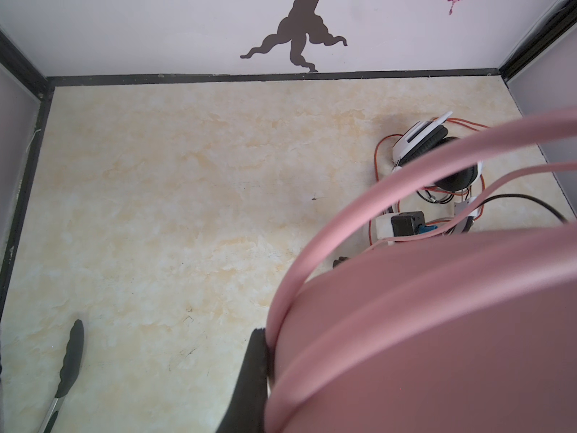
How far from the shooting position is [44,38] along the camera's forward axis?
1.398 ft

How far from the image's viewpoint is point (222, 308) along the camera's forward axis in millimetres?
410

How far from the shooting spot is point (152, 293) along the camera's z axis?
0.398 metres

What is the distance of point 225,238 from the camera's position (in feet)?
1.456

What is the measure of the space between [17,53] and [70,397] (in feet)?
1.963

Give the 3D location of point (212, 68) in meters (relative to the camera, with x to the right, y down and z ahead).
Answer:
(-0.184, -0.334, 0.556)

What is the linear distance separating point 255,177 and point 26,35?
51.2cm

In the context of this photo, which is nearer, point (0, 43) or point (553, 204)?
point (0, 43)

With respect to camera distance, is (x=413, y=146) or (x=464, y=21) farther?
(x=464, y=21)

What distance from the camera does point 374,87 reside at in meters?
0.607

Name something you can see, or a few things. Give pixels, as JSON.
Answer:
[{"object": "pink headband", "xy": [445, 318]}]

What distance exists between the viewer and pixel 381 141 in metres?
0.559

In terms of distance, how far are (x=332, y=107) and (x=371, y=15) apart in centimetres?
19.3

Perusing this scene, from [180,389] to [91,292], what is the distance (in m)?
0.208

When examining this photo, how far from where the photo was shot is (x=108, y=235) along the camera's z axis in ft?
1.351

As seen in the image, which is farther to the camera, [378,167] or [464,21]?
[464,21]

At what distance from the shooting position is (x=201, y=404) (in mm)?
367

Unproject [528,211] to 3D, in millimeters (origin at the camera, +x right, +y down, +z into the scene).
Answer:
(509, -12, 559)
